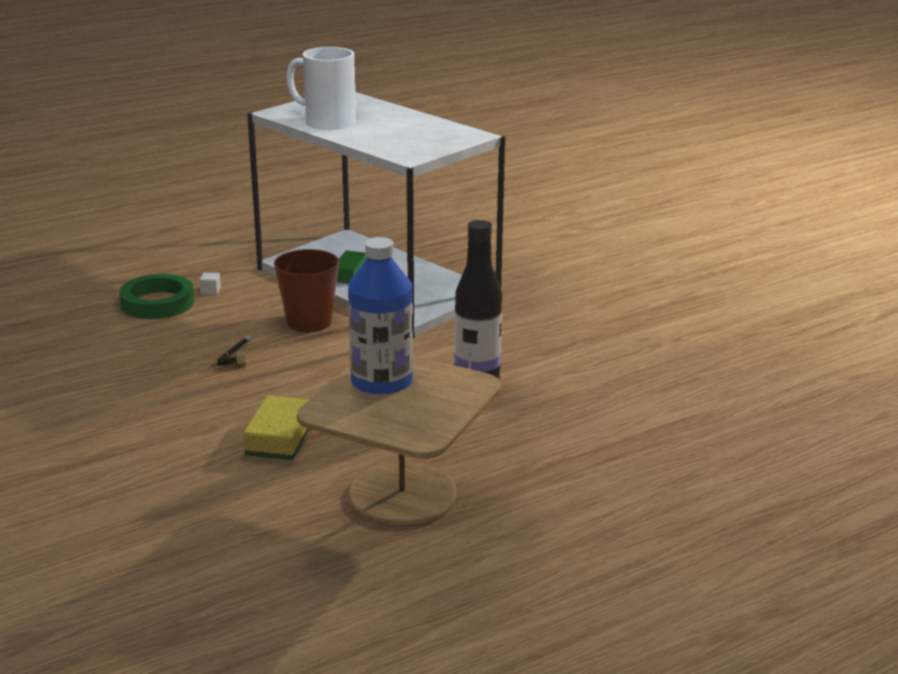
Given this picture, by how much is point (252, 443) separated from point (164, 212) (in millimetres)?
826

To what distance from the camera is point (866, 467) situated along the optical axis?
61.09 inches

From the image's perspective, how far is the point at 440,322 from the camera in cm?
188.0

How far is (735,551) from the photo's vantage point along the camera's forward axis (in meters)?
1.402

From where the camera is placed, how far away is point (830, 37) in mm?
3360

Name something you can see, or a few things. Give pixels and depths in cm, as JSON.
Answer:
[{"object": "bottle", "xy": [380, 322], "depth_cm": 139.9}, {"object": "cube", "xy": [210, 284], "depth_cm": 195.7}]

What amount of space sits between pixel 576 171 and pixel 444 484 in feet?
3.599

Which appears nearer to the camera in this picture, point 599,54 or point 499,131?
point 499,131

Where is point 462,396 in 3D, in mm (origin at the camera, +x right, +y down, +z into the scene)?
(15, 65, 1437)

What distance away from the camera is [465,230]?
219.6cm

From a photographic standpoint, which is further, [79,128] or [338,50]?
[79,128]

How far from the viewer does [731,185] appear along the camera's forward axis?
239.4 cm

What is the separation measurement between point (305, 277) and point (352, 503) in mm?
439

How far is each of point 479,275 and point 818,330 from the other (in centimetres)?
55.4

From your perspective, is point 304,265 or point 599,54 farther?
point 599,54

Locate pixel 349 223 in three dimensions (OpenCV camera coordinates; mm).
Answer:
(-164, -187, 2155)

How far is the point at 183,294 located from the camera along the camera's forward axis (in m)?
1.911

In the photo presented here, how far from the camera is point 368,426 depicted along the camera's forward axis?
137.9 centimetres
